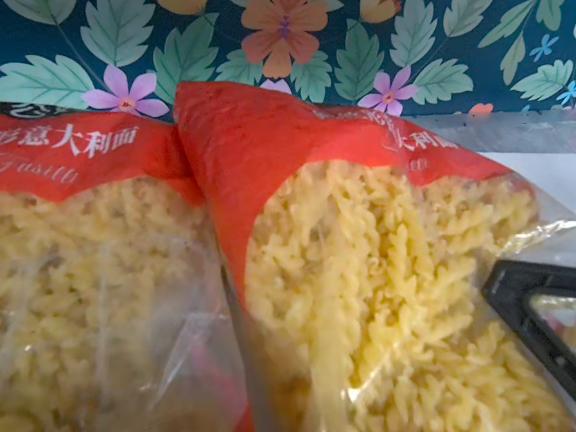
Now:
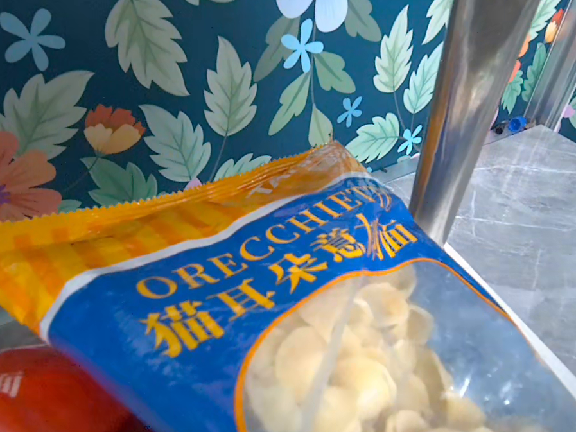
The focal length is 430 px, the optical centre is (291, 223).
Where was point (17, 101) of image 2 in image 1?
out of view
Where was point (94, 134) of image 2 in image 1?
[367, 0]
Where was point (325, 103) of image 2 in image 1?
[530, 33]
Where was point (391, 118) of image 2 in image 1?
[568, 65]
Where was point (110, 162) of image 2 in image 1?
[363, 29]
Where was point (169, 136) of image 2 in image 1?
[412, 21]
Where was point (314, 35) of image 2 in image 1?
out of view
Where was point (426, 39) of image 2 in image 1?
out of view
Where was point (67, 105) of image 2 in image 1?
out of view
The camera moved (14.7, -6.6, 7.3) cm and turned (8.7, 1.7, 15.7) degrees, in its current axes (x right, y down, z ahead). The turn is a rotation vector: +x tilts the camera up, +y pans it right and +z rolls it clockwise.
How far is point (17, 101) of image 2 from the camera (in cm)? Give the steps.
Same point in image 1: out of view, so can't triangulate
Estimated depth ≈ 26.4 cm
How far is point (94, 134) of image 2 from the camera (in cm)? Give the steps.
Same point in image 1: (367, 0)
Lens distortion: small, but non-square pixels can throw off triangulation
Estimated depth ≈ 29.8 cm
